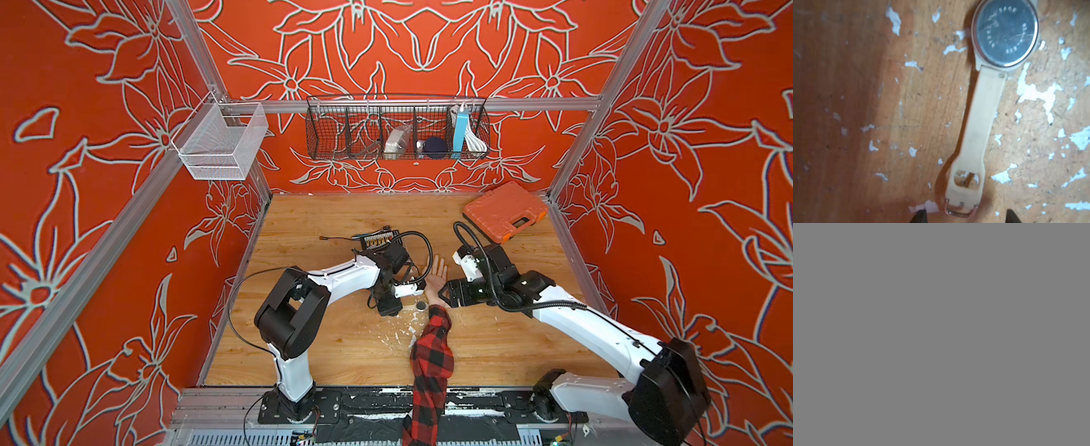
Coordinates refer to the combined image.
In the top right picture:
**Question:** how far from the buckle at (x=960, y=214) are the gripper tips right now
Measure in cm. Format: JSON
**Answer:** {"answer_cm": 1.4}

